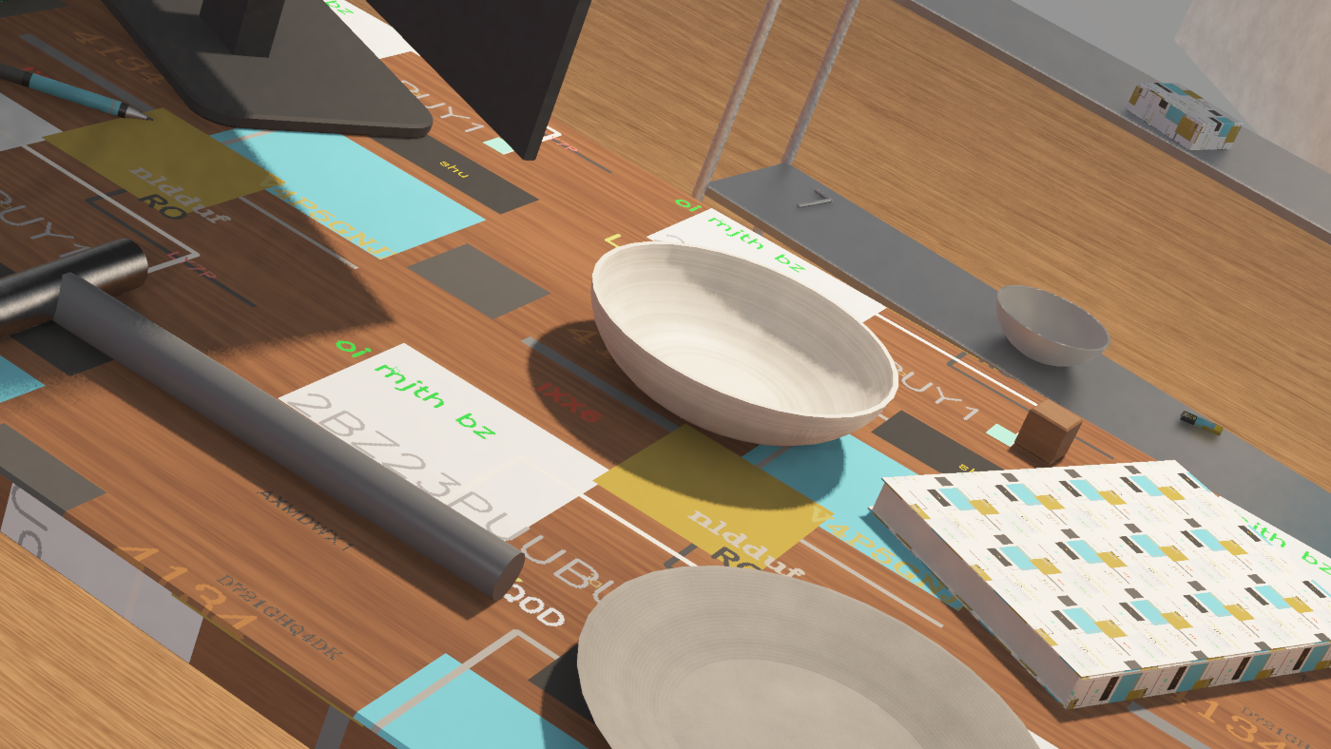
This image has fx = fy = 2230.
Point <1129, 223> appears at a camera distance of 4.7 m.
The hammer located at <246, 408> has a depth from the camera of 1.0 m.
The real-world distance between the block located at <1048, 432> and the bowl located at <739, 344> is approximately 0.2 m.
